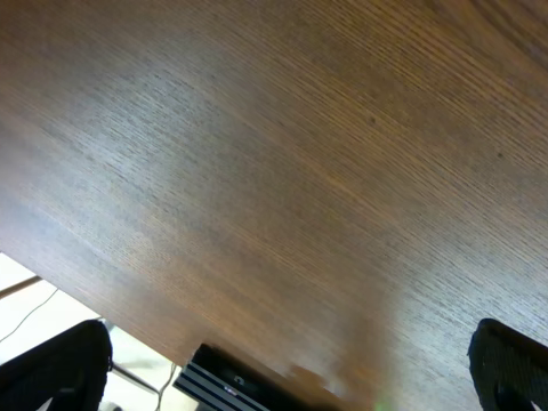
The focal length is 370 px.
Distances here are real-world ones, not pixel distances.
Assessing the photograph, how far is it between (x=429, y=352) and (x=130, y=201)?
0.25 meters

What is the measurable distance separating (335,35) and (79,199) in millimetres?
236

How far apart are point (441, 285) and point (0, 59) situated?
329 millimetres

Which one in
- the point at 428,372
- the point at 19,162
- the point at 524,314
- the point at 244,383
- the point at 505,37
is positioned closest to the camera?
the point at 505,37

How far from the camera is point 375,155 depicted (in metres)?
0.20

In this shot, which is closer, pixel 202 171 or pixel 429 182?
pixel 429 182

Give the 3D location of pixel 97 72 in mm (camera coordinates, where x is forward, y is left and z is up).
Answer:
(238, 110, 84)

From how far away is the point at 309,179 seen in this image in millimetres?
224

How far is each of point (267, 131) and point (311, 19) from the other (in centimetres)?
6.5

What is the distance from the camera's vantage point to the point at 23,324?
5.895 feet

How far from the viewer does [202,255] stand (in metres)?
0.29

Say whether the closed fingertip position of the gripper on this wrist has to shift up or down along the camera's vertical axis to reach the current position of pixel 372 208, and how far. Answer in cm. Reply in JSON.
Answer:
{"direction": "up", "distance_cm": 3.2}

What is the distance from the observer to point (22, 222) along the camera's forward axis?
34.6 centimetres

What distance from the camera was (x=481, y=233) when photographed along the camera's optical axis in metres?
0.20

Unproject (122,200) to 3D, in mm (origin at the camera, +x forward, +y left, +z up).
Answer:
(288, 114, 4)

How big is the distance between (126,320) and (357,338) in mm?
229

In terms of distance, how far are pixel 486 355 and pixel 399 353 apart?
0.20 meters

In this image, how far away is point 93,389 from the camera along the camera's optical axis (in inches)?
3.53

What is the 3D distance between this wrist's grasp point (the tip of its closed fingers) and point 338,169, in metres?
0.14

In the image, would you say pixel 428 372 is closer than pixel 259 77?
No

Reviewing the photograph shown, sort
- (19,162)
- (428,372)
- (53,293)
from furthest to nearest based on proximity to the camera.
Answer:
(53,293) → (19,162) → (428,372)

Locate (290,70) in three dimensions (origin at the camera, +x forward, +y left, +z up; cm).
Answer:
(19.6, -0.9, 7.2)

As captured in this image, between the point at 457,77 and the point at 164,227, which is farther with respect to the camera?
the point at 164,227

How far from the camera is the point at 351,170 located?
21.2cm

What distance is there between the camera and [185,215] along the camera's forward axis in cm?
27.3

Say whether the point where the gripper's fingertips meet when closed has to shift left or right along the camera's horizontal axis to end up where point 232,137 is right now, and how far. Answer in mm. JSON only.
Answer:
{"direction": "left", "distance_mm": 30}

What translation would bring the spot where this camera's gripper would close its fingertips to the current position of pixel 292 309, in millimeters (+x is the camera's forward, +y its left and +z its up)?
(190, -10, -46)
